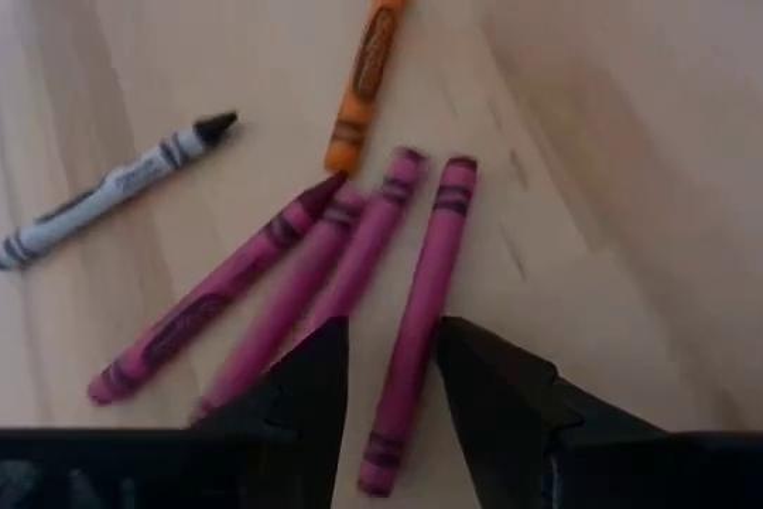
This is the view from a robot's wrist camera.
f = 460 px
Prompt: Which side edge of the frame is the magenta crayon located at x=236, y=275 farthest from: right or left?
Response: right

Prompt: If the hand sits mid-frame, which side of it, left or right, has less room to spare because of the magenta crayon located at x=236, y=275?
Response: left

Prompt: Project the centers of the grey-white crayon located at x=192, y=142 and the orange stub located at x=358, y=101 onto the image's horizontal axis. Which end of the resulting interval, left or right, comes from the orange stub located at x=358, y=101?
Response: right

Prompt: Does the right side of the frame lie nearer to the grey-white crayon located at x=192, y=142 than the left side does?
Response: no

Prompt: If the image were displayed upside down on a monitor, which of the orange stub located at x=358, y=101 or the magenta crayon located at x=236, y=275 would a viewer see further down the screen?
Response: the orange stub

